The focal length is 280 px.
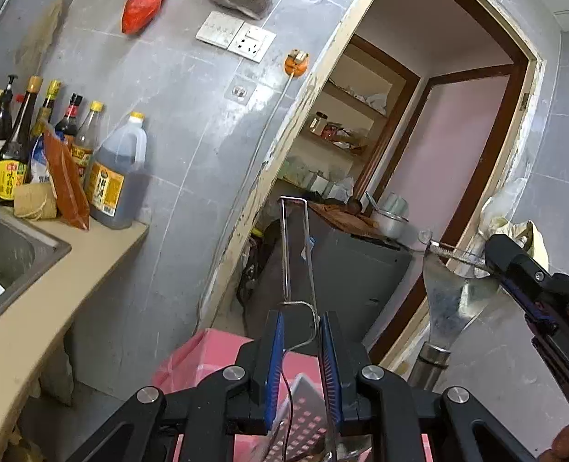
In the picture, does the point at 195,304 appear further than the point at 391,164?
No

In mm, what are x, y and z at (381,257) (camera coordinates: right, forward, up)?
(437, 1223, -118)

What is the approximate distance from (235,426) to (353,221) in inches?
50.10

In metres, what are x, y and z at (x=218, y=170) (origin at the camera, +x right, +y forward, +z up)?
(-0.155, 0.644, 0.142)

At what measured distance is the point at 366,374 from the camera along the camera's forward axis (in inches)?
2.96

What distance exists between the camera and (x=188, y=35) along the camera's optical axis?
52.3 centimetres

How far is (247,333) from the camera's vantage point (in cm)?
156.8

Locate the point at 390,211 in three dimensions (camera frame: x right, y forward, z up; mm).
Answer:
(588, 1505, 112)

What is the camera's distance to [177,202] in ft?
2.13

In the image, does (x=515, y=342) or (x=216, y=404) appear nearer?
(x=216, y=404)

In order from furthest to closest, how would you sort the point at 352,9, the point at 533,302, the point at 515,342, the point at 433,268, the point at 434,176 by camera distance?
the point at 434,176, the point at 515,342, the point at 352,9, the point at 433,268, the point at 533,302

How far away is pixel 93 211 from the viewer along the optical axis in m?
0.53

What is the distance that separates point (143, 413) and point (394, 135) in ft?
6.97

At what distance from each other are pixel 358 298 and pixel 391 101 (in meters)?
1.52

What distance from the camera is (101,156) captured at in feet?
1.69

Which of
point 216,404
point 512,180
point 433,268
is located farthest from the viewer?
point 512,180

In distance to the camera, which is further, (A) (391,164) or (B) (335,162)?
(B) (335,162)

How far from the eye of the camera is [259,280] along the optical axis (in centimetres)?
167.9

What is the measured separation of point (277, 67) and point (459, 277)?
619 mm

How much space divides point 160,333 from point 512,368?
3.580 ft

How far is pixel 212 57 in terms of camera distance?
1.813 feet

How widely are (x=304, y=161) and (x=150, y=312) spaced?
1.59 m

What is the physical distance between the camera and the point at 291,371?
398mm
